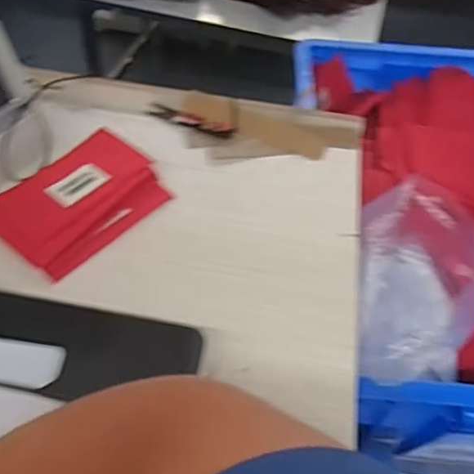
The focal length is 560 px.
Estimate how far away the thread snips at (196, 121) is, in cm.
61.5
